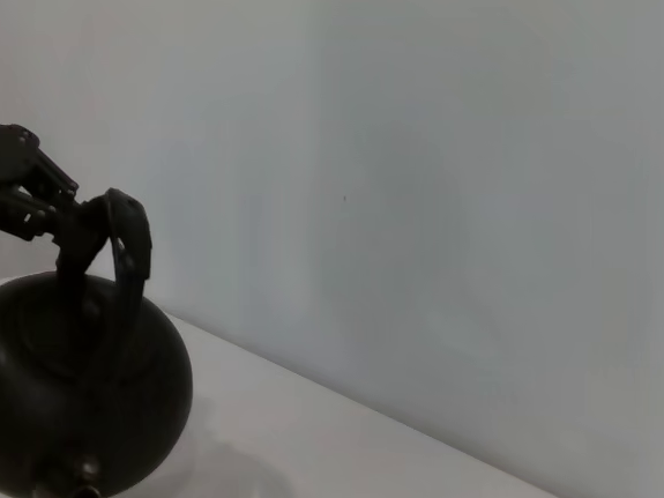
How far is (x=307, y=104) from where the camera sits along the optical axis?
52.0cm

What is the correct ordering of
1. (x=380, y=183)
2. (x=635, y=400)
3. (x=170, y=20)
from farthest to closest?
(x=170, y=20) → (x=380, y=183) → (x=635, y=400)

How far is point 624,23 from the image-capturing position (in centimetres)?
35.4

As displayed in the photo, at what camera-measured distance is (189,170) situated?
63.8 cm

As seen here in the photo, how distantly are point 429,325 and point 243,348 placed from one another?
213 mm

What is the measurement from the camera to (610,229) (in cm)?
38.2

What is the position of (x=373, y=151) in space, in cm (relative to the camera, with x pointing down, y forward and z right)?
(-6.8, 48.6, 2.9)

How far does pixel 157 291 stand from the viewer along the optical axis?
2.358 feet

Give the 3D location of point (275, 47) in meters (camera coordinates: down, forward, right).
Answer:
(-0.152, 0.531, -0.043)

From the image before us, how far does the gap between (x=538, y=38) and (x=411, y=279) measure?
0.580ft

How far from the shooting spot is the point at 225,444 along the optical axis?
1.524ft

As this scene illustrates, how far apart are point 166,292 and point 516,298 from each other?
39.4 cm

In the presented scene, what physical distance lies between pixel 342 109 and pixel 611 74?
0.19 metres

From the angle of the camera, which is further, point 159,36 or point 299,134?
point 159,36

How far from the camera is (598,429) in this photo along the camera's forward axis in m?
0.41

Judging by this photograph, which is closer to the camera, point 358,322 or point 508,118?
point 508,118

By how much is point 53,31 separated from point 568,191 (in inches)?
23.64

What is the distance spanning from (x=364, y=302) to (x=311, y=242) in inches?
2.62

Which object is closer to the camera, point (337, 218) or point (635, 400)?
point (635, 400)

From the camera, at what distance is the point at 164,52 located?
0.63 m

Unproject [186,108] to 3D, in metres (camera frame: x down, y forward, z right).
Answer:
(-0.125, 0.624, -0.129)

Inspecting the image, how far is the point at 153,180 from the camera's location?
2.243 feet

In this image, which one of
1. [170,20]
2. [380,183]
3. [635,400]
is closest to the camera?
[635,400]
